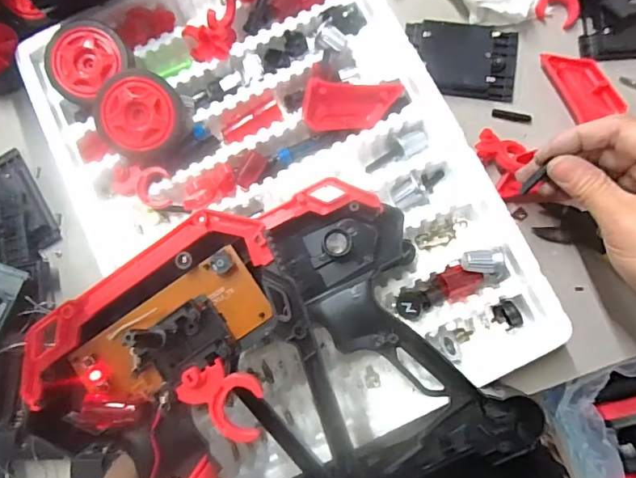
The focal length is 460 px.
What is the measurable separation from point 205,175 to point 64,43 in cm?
13.2

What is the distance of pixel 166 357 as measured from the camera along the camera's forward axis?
0.21 metres

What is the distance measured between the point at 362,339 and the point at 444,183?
127 millimetres

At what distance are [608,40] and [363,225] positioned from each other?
229mm

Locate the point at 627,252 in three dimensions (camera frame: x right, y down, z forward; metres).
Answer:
(0.160, 0.007, 0.256)

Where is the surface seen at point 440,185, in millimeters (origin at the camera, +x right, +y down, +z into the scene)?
(85, -38, 335)

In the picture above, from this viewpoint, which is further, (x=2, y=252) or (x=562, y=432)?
(x=562, y=432)

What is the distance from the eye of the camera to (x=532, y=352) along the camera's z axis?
299mm

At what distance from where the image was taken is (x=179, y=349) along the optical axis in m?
0.21

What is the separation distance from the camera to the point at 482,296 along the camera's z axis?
30.9cm

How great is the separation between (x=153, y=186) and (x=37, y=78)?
11.8cm

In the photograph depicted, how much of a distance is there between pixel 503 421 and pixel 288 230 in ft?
0.60

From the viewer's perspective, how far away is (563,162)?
0.28m

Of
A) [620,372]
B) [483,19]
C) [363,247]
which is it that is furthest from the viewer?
[620,372]

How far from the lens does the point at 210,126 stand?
0.33m

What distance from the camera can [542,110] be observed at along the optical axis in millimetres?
352

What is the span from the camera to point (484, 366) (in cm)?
30.3

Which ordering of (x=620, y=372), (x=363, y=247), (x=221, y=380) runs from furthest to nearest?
(x=620, y=372) → (x=363, y=247) → (x=221, y=380)

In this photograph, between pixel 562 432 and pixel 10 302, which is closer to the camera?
pixel 10 302

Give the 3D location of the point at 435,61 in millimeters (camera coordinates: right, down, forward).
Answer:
(84, -130, 343)

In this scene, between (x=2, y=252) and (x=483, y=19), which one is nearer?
(x=2, y=252)

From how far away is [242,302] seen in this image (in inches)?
8.62

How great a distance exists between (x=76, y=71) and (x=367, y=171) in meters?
0.22
